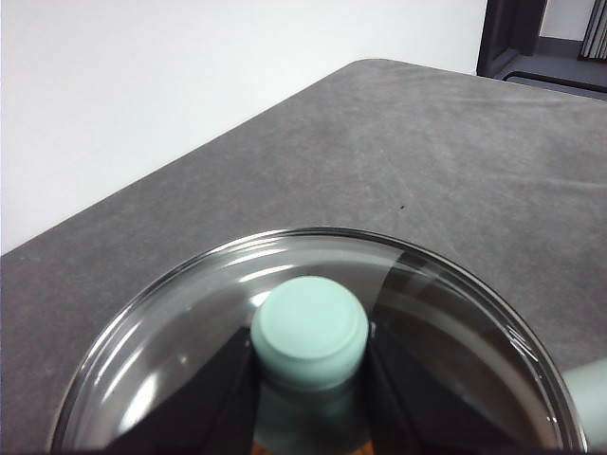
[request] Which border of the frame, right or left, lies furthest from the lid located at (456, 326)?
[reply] left
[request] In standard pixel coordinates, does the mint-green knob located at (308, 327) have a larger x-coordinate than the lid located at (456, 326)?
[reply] no
